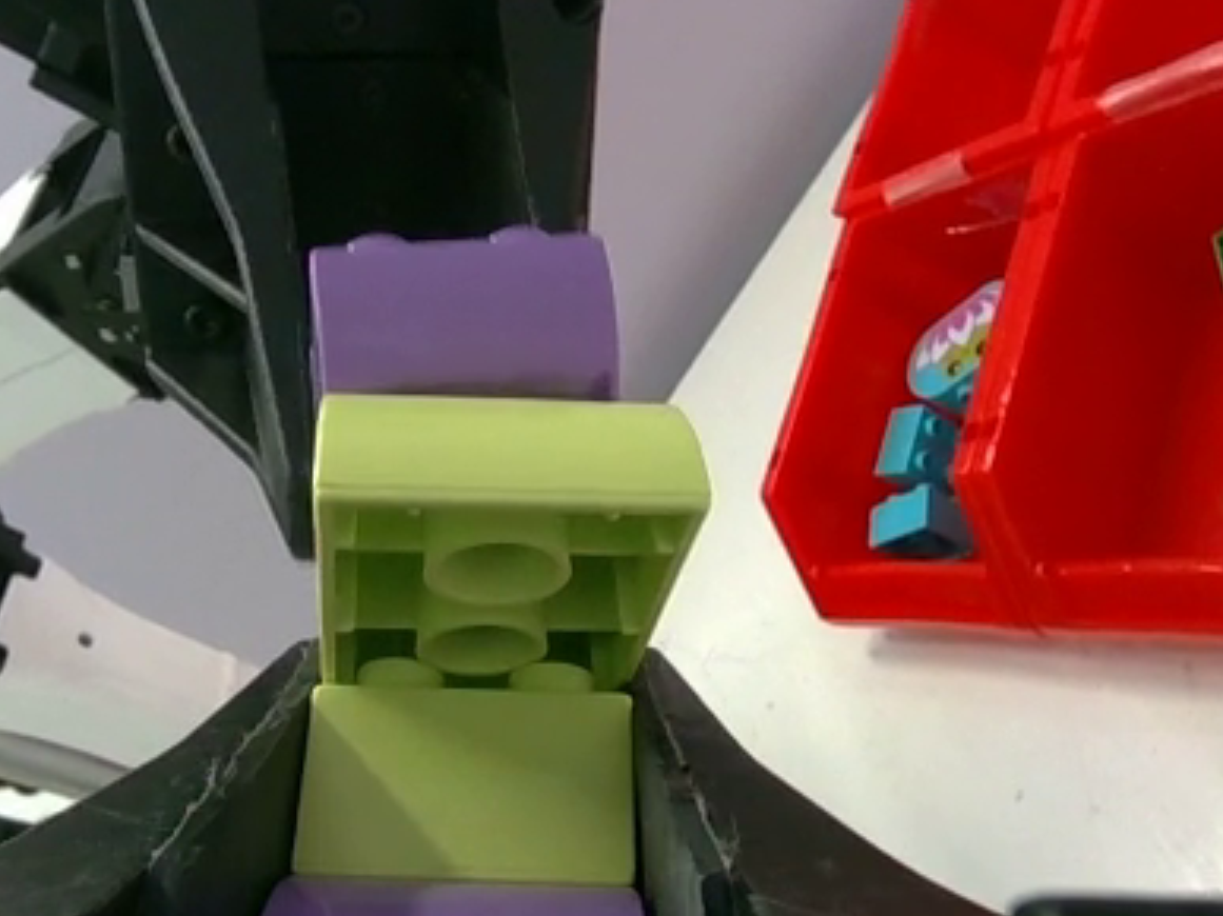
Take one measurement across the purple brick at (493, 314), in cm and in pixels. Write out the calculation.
True size: about 3.0 cm
Edge pixels: (314, 314), (614, 314)
Size in pixels = 614 - 314 = 300 px
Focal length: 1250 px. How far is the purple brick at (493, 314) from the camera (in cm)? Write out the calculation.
Distance = focal length * true size / size in pixels = 1250 * 3.0 / 300 = 12.5 cm
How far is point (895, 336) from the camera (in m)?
0.547
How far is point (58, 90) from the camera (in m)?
0.280
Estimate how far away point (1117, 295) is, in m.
0.437
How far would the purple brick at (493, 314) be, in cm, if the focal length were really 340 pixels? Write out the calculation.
Distance = focal length * true size / size in pixels = 340 * 3.0 / 300 = 3.4 cm
